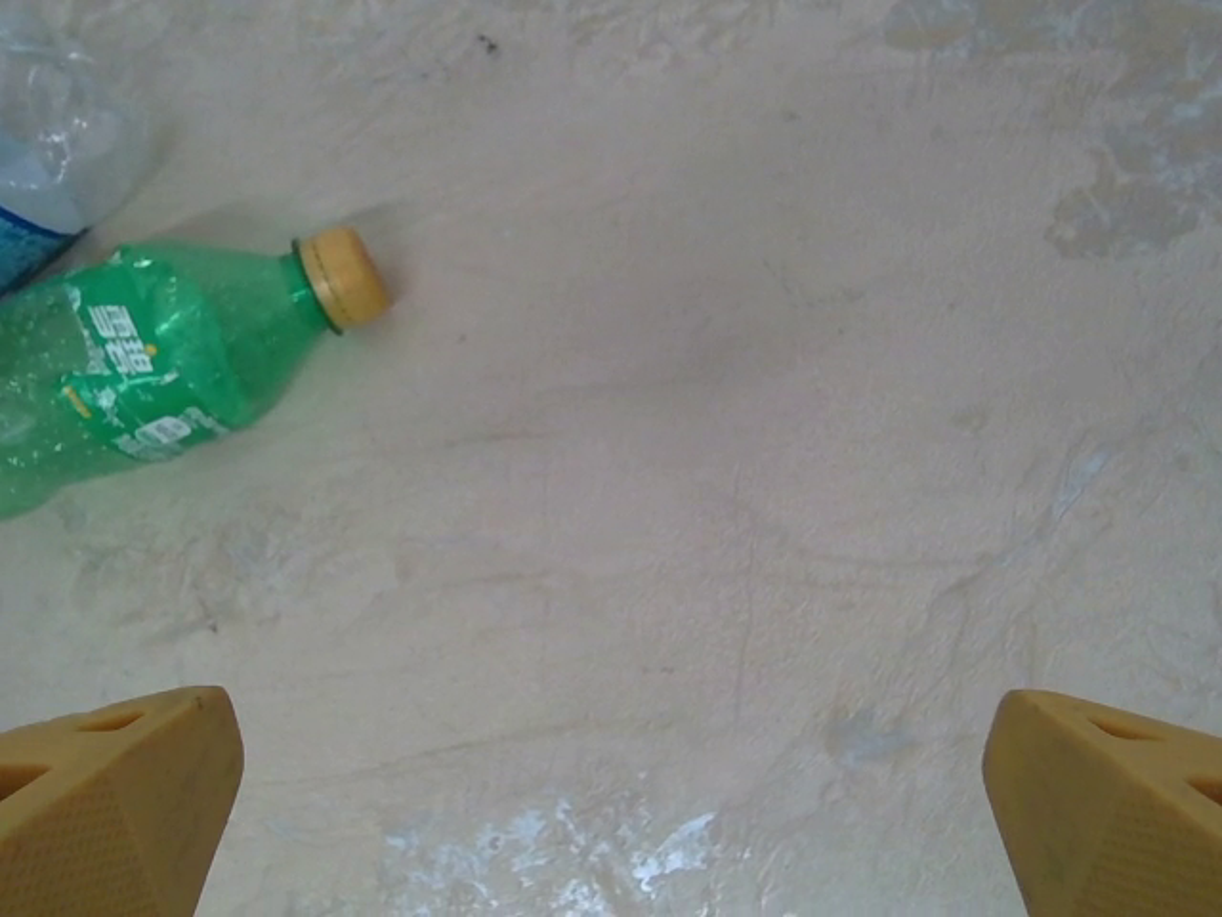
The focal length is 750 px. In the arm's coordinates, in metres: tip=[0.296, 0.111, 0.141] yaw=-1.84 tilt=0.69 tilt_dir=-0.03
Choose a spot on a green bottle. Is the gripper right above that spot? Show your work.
Green bottle: pixel (134, 373)
Going straight down, the gripper lands at: (700, 658)
Error right in the picture ~ -0.152 m
Error up in the picture ~ 0.078 m
Picture right, in the arm's axes = (cos(yaw), sin(yaw)) = (cos(-1.84), sin(-1.84)) = (-0.266, -0.964)
Picture up, in the arm's axes = (-sin(yaw), cos(yaw)) = (0.964, -0.266)
Move = error right * picture right + error up * picture up = -0.152 * (-0.266, -0.964) + 0.078 * (0.964, -0.266) = (0.116, 0.126) m
New position = tip + move = (0.296, 0.111) + (0.116, 0.126) = (0.412, 0.237) m
Distance to move = sqrt(0.116**2 + 0.126**2) = 0.171 m
Lined up (within 0.02 m)? 0.171 >= 0.02, so no
